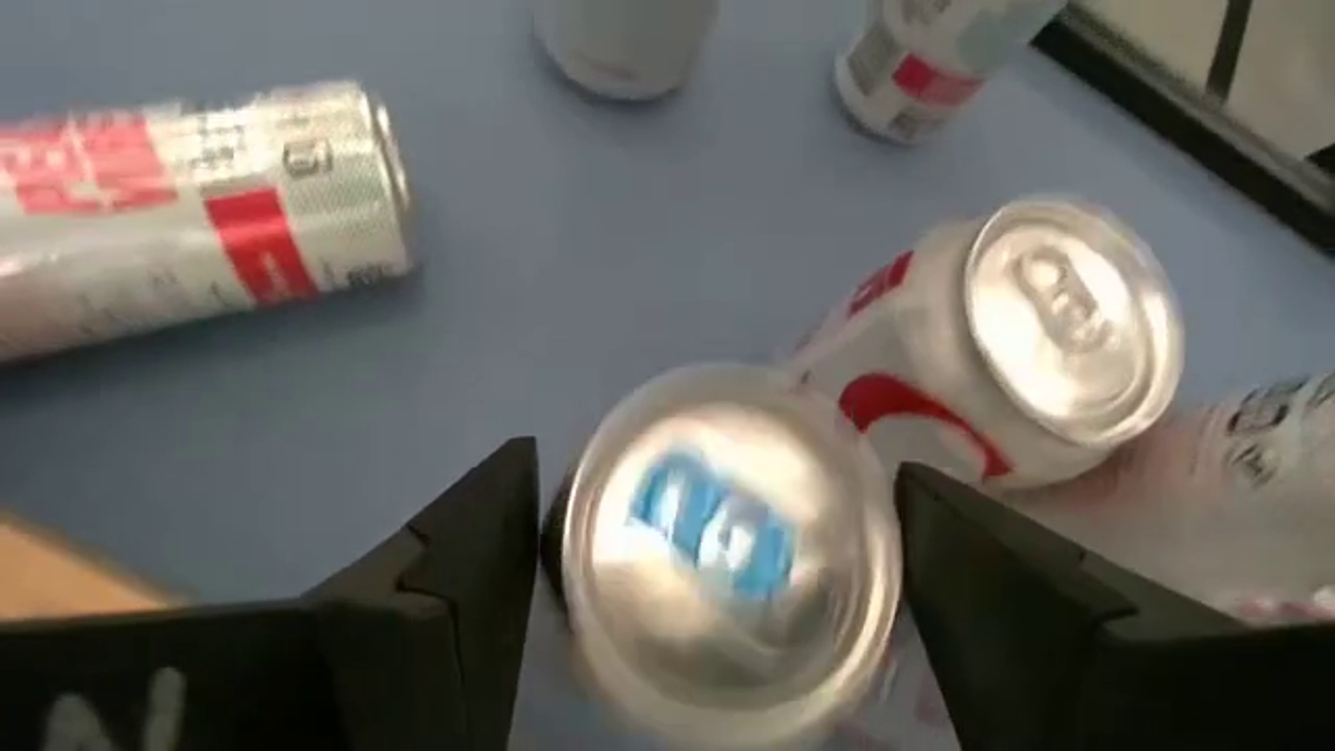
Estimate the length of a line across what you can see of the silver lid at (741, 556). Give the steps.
Real size ≈ 4.6 cm
Opposite edges: (564, 556), (897, 556)
Size in pixels = 897 - 564 = 333 px
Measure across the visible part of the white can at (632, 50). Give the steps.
Real size ≈ 5.5 cm
Opposite edges: (547, 50), (697, 50)
Size in pixels = 697 - 547 = 150 px
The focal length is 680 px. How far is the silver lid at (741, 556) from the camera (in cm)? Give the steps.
Distance = focal length · real size / size in pixels = 680 · 4.6 / 333 = 9.4 cm
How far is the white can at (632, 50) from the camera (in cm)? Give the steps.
Distance = focal length · real size / size in pixels = 680 · 5.5 / 150 = 24.9 cm
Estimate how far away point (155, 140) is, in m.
0.166
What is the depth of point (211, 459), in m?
0.198
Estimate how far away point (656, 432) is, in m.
0.097
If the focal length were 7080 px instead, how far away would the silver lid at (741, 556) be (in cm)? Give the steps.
Distance = focal length · real size / size in pixels = 7080 · 4.6 / 333 = 97.8 cm
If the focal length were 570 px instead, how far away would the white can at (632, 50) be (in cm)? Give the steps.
Distance = focal length · real size / size in pixels = 570 · 5.5 / 150 = 20.9 cm
